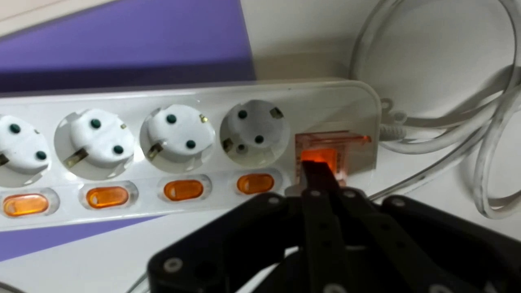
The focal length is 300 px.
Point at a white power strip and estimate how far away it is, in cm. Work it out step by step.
Position in the image: (320, 107)
Endpoints: (186, 89), (192, 210)
Size in the image = √((192 - 186)² + (210 - 89)²) = 121 px
Real size ≈ 7.2 cm
Depth = focal length × real size / size in the image = 300 × 7.2 / 121 = 17.9 cm
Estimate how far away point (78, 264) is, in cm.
21.8
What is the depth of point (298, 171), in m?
0.18
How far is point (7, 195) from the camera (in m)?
0.16
